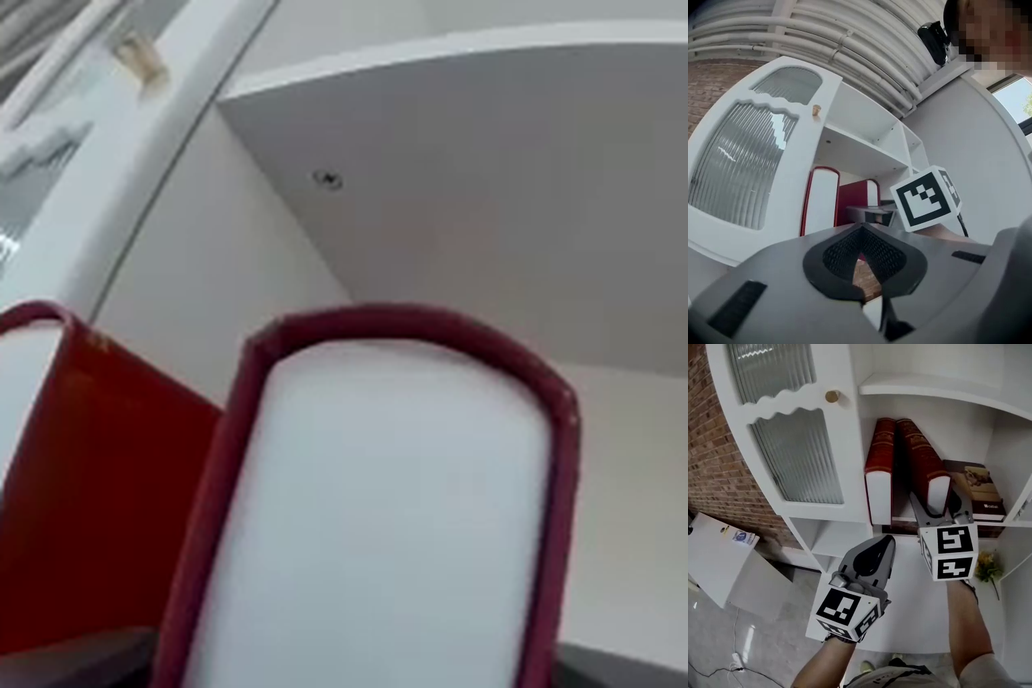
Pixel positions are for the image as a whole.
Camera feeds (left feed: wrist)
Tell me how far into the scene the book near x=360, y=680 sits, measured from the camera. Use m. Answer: 0.057
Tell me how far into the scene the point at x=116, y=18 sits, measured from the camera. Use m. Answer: 0.382
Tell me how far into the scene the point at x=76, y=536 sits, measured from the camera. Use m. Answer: 0.107
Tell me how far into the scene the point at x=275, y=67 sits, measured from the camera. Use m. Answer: 0.245
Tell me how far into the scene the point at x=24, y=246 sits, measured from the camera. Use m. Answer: 0.189
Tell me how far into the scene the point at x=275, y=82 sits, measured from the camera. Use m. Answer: 0.197
